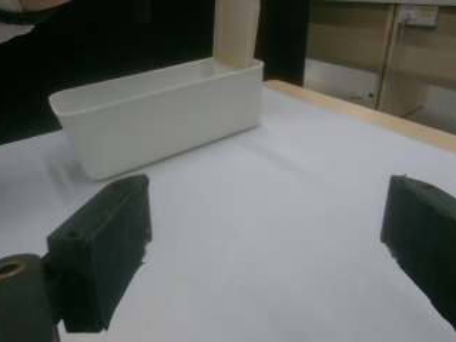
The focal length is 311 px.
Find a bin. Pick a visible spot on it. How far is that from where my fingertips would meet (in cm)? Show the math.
Where the fingertips would meet: pixel (263, 189), depth ≈ 11.2 cm
Bin: pixel (151, 124), depth ≈ 38.0 cm
Ahead = object depth - fingertip depth = 38.0 - 11.2 = 26.8 cm
Right of the fingertips ≈ -11.6 cm
Down from the fingertips ≈ -6.3 cm
Distance = √(ahead² + right² + down²) = √(26.8² + (-11.6)² + (-6.3)²) = 29.9 cm
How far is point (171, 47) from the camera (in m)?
1.052
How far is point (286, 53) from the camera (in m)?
1.426
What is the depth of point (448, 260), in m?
0.075
